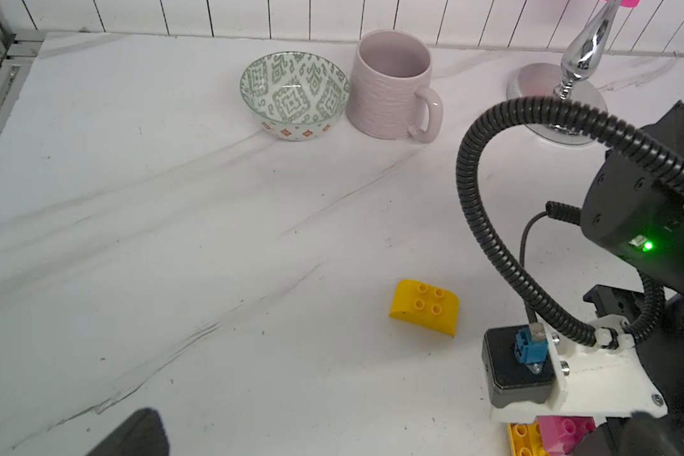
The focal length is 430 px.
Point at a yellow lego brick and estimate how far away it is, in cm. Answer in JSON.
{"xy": [425, 306], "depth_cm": 38.6}
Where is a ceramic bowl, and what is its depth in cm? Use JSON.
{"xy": [294, 87], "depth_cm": 51.2}
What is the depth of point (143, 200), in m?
0.414
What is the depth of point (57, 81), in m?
0.481
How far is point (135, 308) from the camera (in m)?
0.356
